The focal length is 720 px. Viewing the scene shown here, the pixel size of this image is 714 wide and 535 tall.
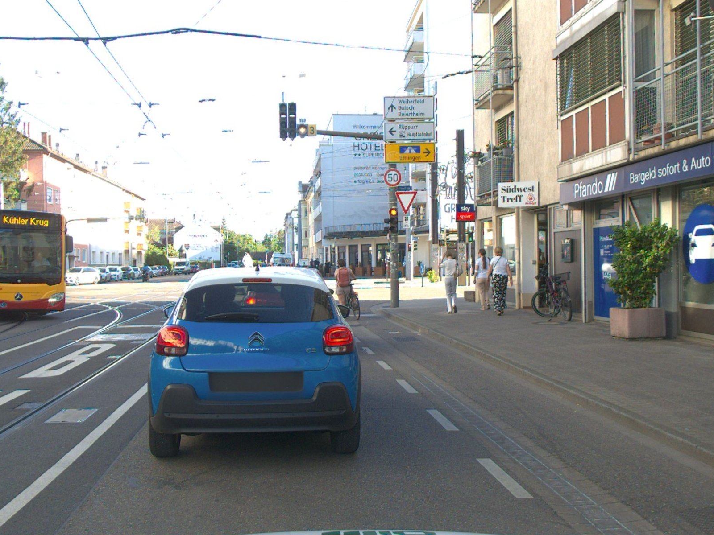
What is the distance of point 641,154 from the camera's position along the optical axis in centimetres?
1216

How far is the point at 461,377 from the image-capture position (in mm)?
9841

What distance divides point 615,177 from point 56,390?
32.9 ft

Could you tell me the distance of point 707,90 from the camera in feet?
33.9

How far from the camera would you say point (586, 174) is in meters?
14.3

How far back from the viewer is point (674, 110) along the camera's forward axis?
12.3m

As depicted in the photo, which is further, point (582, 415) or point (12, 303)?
point (12, 303)

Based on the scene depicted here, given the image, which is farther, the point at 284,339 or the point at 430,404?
the point at 430,404

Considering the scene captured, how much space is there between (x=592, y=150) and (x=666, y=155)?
2397 mm

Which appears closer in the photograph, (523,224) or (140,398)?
(140,398)

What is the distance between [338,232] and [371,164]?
7525 millimetres

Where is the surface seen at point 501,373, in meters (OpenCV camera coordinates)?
(2.01, 1.42, 10.10)

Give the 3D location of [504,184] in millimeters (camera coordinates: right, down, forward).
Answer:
(3801, -2042, 18629)

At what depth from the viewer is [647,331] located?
12.1 metres

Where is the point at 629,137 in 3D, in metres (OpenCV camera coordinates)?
(4.72, -2.16, 12.57)

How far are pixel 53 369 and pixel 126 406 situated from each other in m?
3.31

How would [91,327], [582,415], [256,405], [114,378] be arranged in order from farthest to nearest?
1. [91,327]
2. [114,378]
3. [582,415]
4. [256,405]

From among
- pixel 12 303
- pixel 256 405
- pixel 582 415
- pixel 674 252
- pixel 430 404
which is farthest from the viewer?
pixel 12 303

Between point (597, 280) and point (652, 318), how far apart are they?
3.35 m

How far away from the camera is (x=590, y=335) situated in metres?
13.1

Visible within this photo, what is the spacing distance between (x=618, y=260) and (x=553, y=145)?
5.55 meters

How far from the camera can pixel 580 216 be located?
637 inches

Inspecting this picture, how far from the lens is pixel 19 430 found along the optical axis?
665 cm
